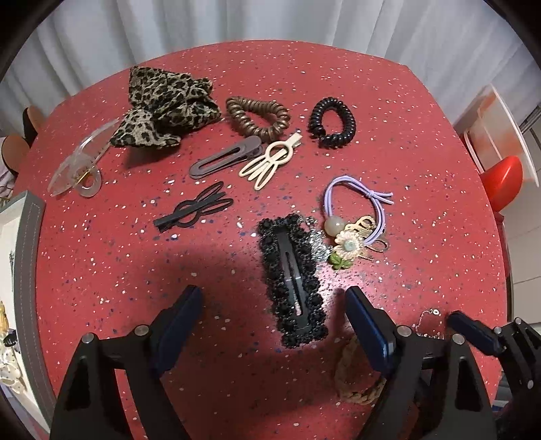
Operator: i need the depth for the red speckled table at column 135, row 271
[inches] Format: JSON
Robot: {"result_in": 4.7}
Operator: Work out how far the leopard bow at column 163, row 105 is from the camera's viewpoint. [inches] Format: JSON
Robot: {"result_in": 5.0}
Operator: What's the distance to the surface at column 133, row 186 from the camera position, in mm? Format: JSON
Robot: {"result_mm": 139}
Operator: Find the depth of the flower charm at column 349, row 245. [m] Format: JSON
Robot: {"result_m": 0.119}
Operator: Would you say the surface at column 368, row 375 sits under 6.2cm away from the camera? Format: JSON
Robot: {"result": false}
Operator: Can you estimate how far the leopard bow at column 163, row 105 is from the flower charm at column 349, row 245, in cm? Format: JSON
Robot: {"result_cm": 17.2}
